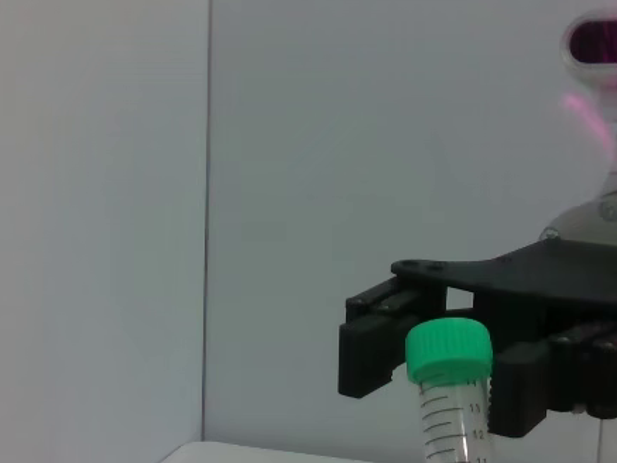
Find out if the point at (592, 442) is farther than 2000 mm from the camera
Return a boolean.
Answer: false
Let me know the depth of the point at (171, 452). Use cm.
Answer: 81.7
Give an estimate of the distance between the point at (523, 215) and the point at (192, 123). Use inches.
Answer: 12.3
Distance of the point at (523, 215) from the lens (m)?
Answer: 0.784
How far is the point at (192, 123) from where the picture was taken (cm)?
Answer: 80.4
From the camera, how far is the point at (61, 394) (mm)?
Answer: 618
